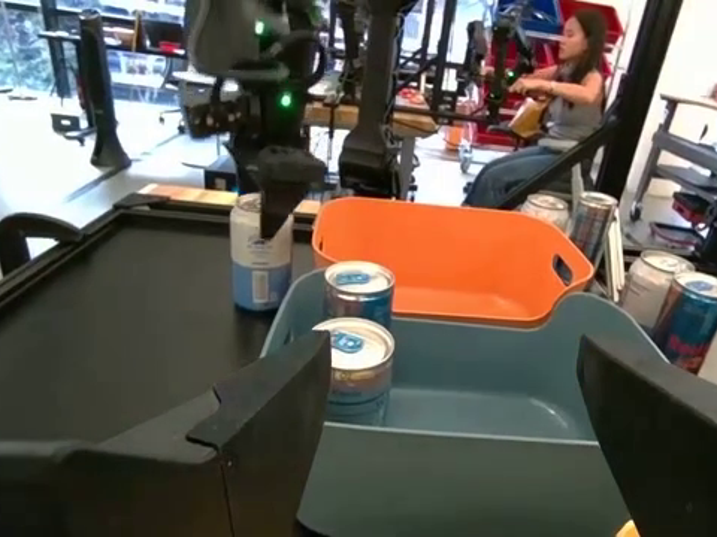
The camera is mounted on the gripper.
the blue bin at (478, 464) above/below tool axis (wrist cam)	Down 0.136 m
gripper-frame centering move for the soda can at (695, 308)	Right 0.246 m, then down 0.124 m
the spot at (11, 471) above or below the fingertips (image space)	Below
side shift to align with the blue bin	Right 0.026 m
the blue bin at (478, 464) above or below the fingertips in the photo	Below
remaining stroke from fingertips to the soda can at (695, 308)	0.305 m
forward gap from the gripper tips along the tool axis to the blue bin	0.119 m
